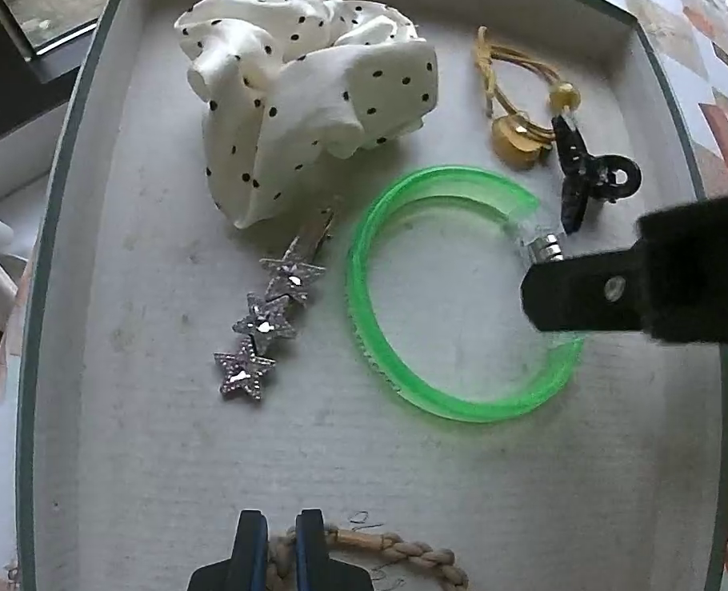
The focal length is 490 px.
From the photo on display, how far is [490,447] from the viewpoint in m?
0.141

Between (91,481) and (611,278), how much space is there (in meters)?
0.146

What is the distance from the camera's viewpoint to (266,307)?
13.2 centimetres

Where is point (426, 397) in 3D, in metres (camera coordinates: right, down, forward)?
(0.018, 0.028, 0.136)

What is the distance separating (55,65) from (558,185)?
728 mm

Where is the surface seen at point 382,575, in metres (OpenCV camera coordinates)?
(0.007, 0.079, 0.124)

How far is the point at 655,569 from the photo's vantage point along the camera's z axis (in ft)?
0.470

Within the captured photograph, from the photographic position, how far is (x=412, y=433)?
138 mm

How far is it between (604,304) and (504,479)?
6.5 centimetres

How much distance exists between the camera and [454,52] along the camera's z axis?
0.182 metres

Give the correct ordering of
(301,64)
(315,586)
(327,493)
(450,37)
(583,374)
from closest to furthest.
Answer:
(315,586) < (301,64) < (327,493) < (583,374) < (450,37)

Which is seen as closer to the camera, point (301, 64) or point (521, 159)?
point (301, 64)

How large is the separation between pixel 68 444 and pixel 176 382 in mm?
36

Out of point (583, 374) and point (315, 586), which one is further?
point (583, 374)

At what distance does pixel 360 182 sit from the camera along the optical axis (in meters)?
0.155

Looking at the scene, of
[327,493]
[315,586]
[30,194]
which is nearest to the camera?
[315,586]

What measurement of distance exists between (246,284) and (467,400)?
73 mm

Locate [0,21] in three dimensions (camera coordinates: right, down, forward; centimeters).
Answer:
(-41.9, -38.1, 42.6)

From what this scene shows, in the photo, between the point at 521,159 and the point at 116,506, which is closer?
the point at 116,506

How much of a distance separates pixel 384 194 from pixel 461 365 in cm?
5.6

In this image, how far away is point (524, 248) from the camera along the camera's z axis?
0.159 metres

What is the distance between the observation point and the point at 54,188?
0.351 feet

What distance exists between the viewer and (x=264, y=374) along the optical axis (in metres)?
0.131
